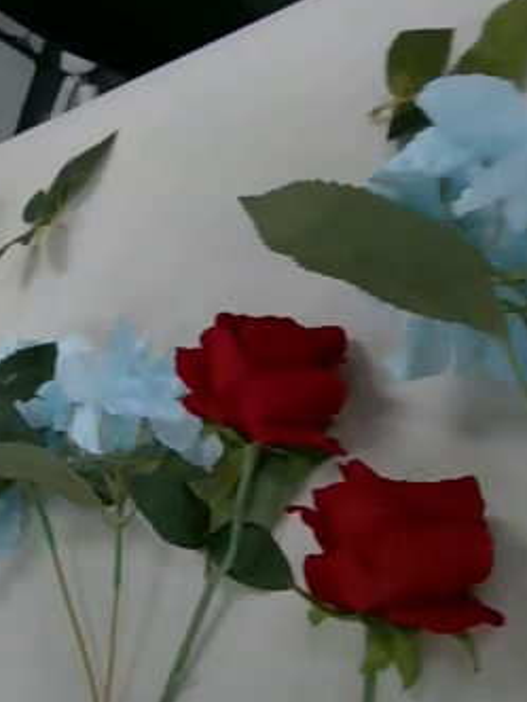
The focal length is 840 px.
Is the spot at pixel 49,434 nearer to the point the photo was taken from than the spot at pixel 202,411?
=> No.
Which is farther from the spot the photo was taken from, the spot at pixel 134,182 or the spot at pixel 161,491?
=> The spot at pixel 134,182.
Estimate the camera's range to the spot at pixel 15,449.
=> Approx. 51.5 centimeters.
Range to the spot at pixel 240,595?
=> Approx. 43.8 centimeters.
Is the separation between the spot at pixel 386,246 and the camera under 70 centimeters?
=> Yes.
how far apart the spot at pixel 386,246 and the spot at pixel 161,491
=> Approx. 20.3 centimeters.
what's the real distance the spot at pixel 134,182 to the spot at pixel 49,434
=> Approx. 22.6 centimeters.
